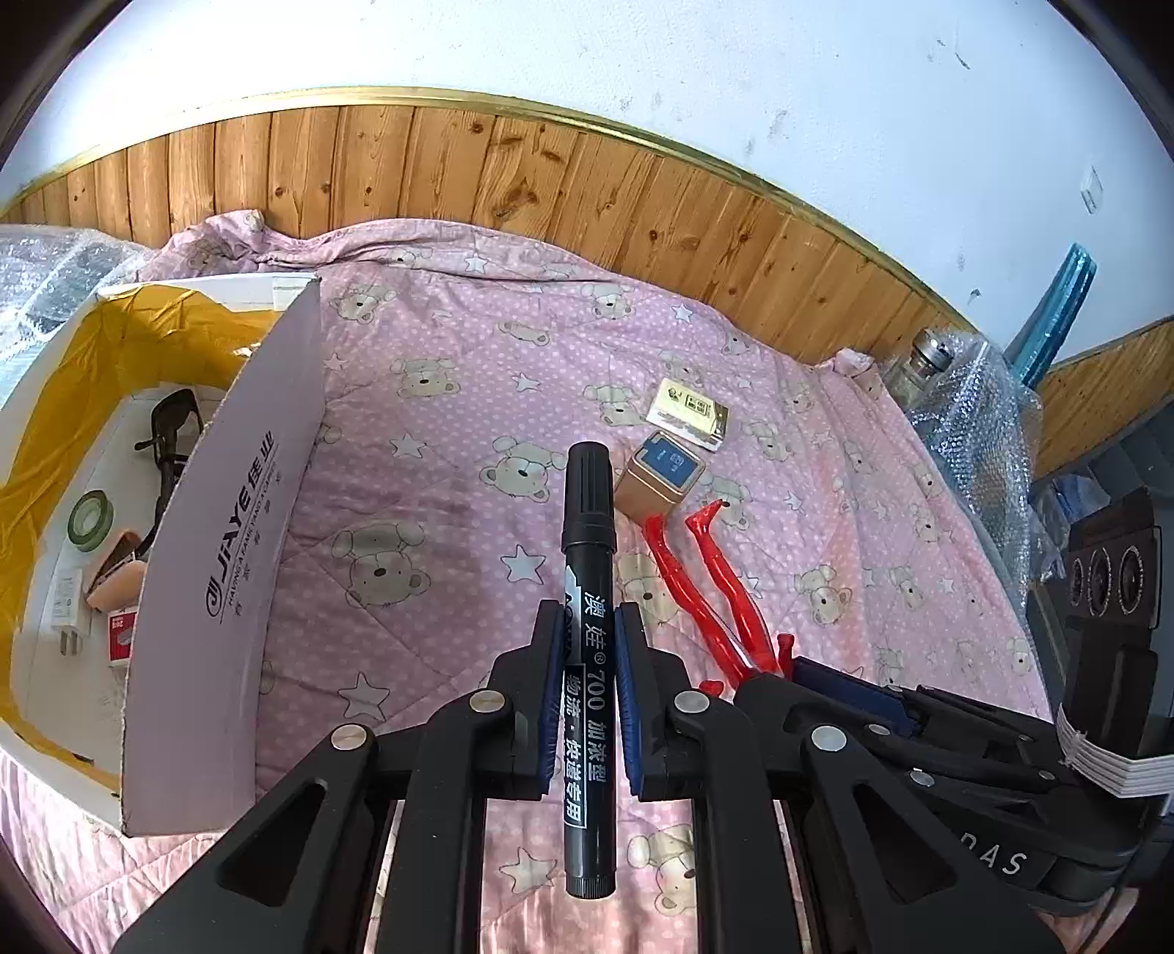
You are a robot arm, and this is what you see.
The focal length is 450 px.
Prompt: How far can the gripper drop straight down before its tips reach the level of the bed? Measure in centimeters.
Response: 13.6 cm

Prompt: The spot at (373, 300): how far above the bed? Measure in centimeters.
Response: 2.0 cm

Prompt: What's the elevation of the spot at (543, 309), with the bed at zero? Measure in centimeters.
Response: 1.5 cm

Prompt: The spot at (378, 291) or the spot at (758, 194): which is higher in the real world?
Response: The spot at (758, 194)

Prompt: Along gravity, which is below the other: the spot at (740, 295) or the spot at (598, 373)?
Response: The spot at (598, 373)

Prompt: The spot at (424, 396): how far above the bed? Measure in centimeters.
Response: 0.0 cm

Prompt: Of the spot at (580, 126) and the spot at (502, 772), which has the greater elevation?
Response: The spot at (580, 126)

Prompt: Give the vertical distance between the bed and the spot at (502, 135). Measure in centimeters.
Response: 18.6 cm

